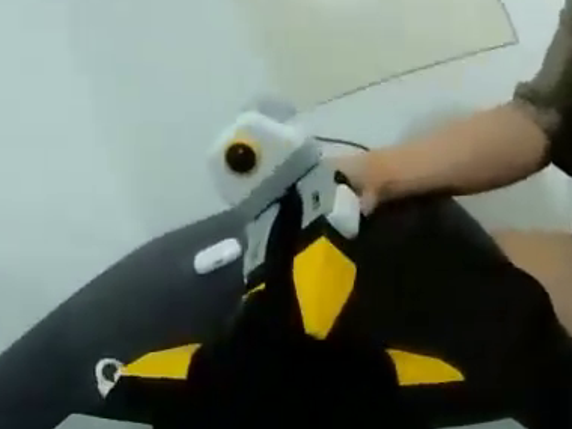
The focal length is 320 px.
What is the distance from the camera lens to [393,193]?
0.974 ft

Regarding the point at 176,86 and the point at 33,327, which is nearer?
the point at 33,327

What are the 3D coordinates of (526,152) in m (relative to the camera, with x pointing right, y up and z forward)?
(0.251, 0.063, 0.260)

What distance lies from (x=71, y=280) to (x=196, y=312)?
50.4 centimetres

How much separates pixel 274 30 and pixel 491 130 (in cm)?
52.7

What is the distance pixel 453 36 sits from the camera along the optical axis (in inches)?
21.39

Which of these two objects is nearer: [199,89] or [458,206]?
[458,206]

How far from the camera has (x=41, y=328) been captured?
1.301 feet

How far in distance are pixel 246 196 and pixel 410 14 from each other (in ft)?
1.96

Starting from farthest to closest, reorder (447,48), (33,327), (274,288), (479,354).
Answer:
(447,48)
(33,327)
(274,288)
(479,354)

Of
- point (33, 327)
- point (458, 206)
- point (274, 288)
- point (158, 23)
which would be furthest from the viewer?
point (158, 23)

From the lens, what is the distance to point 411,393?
0.07 meters

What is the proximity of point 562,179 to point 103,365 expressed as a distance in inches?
36.43

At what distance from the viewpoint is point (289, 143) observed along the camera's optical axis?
0.714 ft

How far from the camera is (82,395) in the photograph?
0.18m

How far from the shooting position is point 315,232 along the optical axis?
16.7cm

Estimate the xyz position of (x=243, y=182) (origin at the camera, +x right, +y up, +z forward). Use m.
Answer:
(-0.031, 0.023, 0.231)

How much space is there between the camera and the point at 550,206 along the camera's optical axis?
0.60 metres

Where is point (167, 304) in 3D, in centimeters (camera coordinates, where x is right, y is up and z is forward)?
(-12.1, -9.3, 30.2)

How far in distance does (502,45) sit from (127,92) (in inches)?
36.58

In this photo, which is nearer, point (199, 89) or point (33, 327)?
point (33, 327)

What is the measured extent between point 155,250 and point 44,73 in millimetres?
545

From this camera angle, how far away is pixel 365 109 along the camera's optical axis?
2.109 ft
